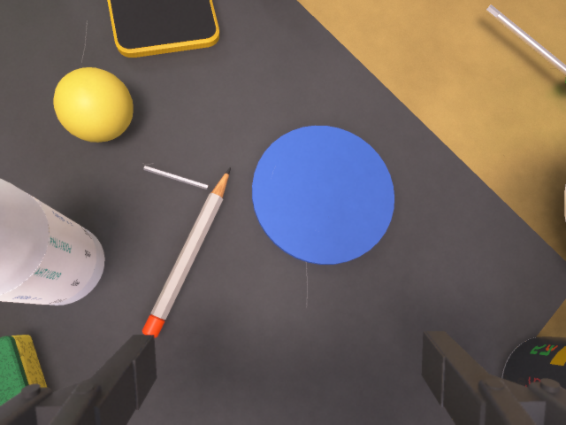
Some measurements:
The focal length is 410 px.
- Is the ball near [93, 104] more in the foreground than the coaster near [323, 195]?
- Yes
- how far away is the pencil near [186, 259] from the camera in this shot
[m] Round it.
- The pencil near [186, 259] sits 0.24 metres from the camera.
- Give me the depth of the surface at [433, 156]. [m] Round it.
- The surface at [433, 156] sits 0.28 metres from the camera.
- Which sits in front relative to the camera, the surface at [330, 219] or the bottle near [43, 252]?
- Of the two, the surface at [330, 219] and the bottle near [43, 252], the one nearest the camera is the bottle near [43, 252].
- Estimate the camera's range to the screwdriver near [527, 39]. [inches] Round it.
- The z-distance from the camera to the screwdriver near [527, 39] is 12 inches.
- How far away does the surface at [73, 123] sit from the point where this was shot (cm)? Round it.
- The z-distance from the camera to the surface at [73, 123] is 23 centimetres.
